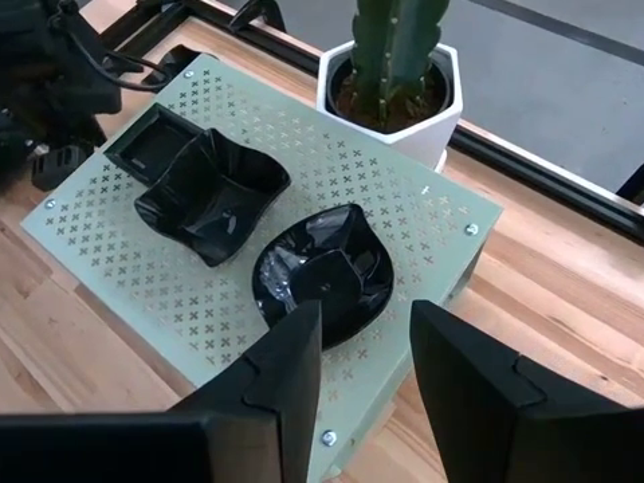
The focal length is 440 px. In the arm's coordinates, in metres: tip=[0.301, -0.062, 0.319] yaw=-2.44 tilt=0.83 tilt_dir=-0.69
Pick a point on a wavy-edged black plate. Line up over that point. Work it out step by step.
Wavy-edged black plate: pixel (324, 263)
Spot straight below the gripper: (407, 414)
Gap right in the image ≈ -0.044 m
Gap up in the image ≈ 0.079 m
Image right, in the arm's axes = (cos(yaw), sin(yaw)) = (cos(-2.44), sin(-2.44)) = (-0.764, -0.645)
Image up, in the arm's axes = (-sin(yaw), cos(yaw)) = (0.645, -0.764)
Move = gap right × image right + gap up × image up = -0.044 × (-0.764, -0.645) + 0.079 × (0.645, -0.764) = (0.085, -0.032) m
Target = tip + move = (0.301, -0.062) + (0.085, -0.032) = (0.386, -0.094) m
Distance to move = √(0.085² + (-0.032)²) = 0.091 m
Lined up before the move (within 0.02 m)? 0.091 ≥ 0.02, so no
